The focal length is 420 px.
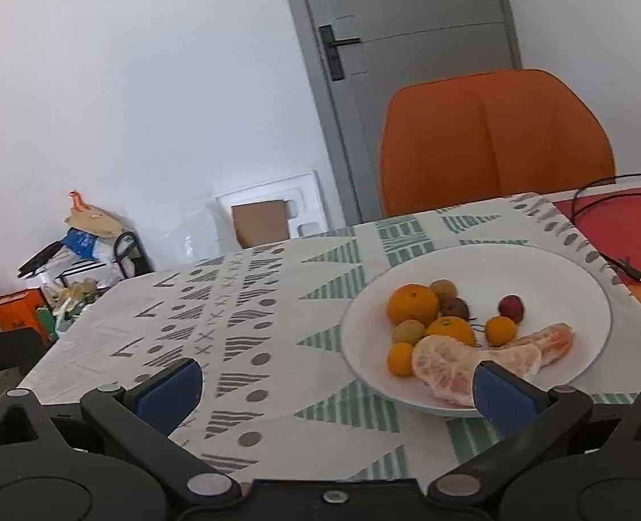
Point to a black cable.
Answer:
(623,266)

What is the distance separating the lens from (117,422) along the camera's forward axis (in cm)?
7.2

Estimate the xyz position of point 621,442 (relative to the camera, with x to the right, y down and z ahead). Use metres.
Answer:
(0.054, 0.033, 0.057)

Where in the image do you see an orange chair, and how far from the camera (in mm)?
(494,142), 774 mm

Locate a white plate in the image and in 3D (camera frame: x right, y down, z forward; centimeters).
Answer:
(579, 284), at (20.5, 1.9, 29.2)

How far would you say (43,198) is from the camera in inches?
74.55

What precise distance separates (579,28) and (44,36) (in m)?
2.244

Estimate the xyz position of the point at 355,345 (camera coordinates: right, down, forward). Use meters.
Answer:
(0.026, 0.063, 0.311)

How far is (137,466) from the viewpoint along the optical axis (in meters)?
0.057

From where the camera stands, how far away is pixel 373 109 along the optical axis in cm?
163.9

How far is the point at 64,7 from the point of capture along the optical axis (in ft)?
4.843

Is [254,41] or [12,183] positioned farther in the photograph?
[12,183]

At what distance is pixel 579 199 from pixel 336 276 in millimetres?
356

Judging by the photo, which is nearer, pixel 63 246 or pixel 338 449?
pixel 338 449

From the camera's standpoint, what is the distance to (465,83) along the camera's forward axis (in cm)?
78.0

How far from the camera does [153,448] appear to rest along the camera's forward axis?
6.5cm

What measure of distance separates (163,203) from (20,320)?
1.251 meters

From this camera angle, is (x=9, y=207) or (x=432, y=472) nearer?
(x=432, y=472)

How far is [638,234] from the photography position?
0.388 meters

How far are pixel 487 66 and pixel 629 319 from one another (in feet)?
5.156
